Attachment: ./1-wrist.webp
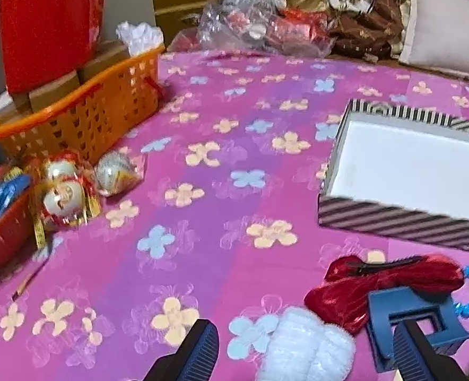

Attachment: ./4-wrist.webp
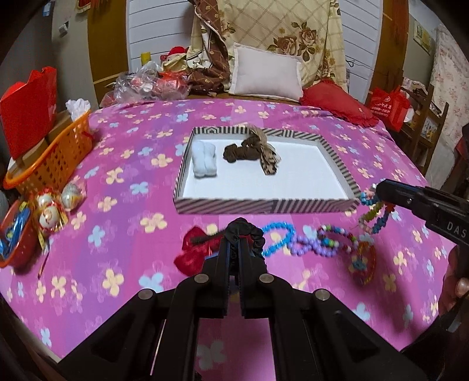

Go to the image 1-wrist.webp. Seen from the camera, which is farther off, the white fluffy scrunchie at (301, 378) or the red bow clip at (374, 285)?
Comparing the white fluffy scrunchie at (301, 378) with the red bow clip at (374, 285), the object at greater depth is the red bow clip.
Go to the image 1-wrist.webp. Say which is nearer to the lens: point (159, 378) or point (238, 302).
Of point (238, 302) and point (159, 378), the one nearer the lens is point (159, 378).
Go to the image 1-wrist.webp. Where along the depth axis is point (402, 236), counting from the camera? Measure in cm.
Point (402, 236) lies at roughly 25.3 centimetres from the camera.
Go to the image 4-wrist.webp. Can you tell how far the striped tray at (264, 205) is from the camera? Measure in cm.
The depth at the striped tray at (264, 205) is 26.3 centimetres.
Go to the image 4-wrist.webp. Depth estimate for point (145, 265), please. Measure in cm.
From the lens, point (145, 265) is about 21.2 centimetres away.
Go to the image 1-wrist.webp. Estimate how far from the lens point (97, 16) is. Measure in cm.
The distance from the camera to point (97, 16) comes out to 43.4 centimetres.
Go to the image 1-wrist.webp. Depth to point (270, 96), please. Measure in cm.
As far as I can tell, point (270, 96) is 55.2 centimetres from the camera.
